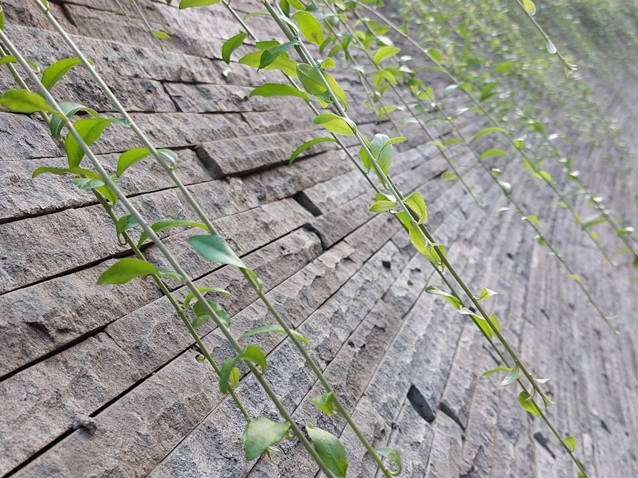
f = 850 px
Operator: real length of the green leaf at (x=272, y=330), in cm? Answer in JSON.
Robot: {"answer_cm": 4}
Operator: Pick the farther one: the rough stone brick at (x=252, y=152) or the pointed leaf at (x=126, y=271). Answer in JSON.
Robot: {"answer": "rough stone brick"}
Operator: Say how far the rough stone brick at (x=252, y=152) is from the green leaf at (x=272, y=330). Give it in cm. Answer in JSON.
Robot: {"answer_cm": 44}
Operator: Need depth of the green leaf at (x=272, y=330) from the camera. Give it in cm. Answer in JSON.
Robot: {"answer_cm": 55}
